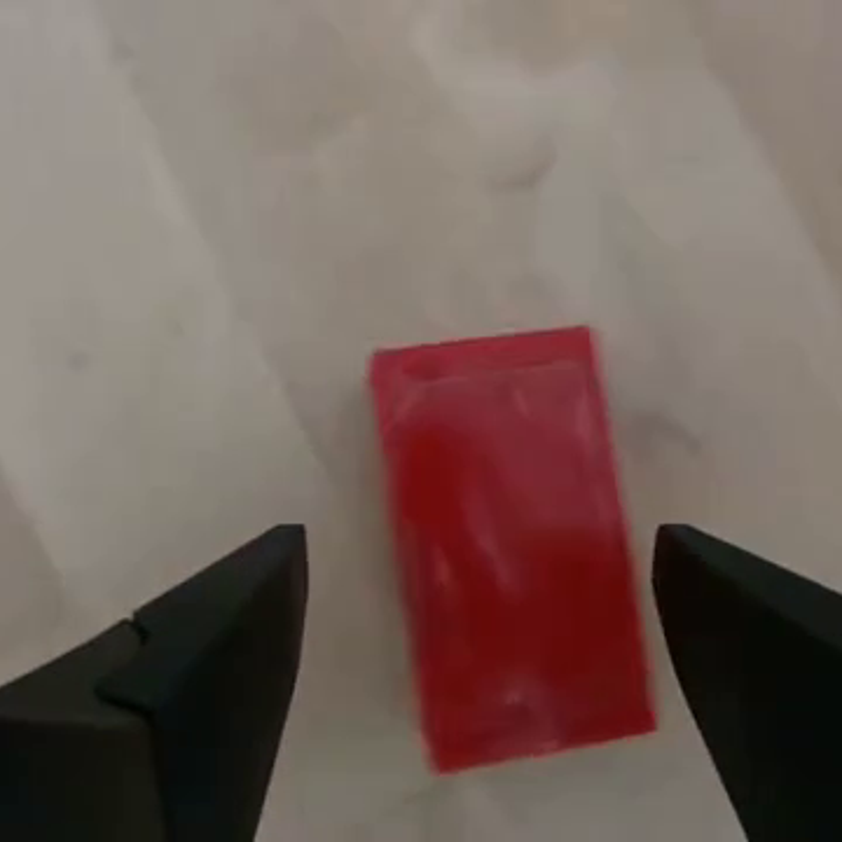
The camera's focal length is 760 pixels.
1. Please tell me the depth of the red rectangular block as seen from the camera. (Unit: m) Number only.
0.110
2. How wide should I open the fingers to get around the red rectangular block in m? Number only.
0.034
3. Measure the red rectangular block for me, longest side. (Unit: m) Number only.
0.061
